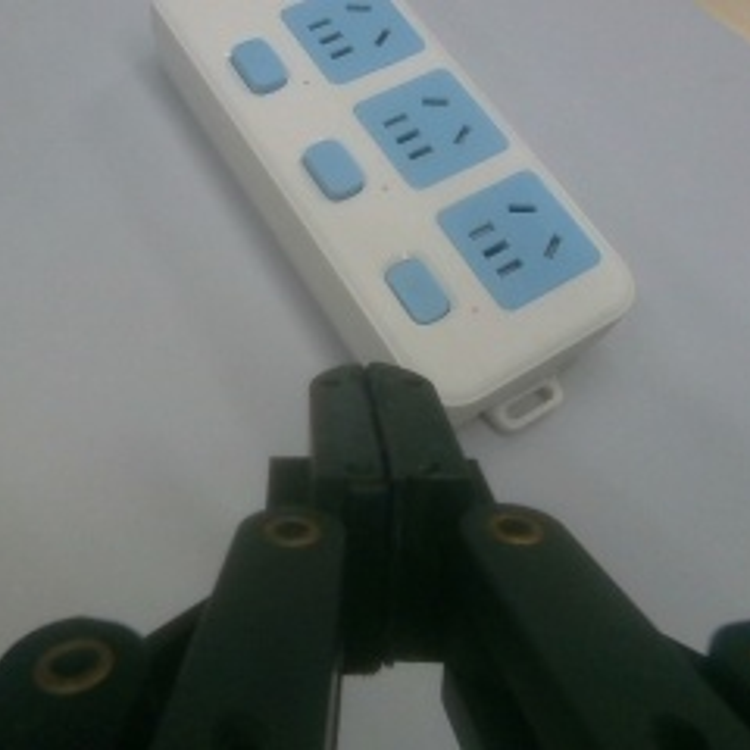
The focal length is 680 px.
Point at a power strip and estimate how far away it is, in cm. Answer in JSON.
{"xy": [464, 273], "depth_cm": 17.8}
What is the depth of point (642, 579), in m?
0.18
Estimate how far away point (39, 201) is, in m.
0.21
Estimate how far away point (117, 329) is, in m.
0.20
